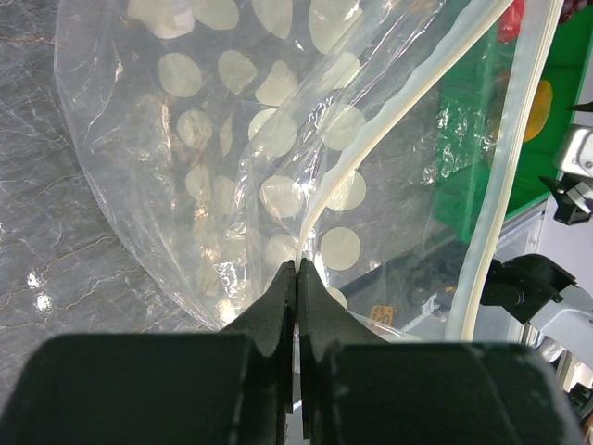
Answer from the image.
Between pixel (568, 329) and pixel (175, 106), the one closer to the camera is pixel (175, 106).
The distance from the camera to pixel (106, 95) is 23.9 cm.
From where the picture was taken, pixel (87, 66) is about 22.7 cm away.
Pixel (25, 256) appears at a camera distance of 24.2 cm.
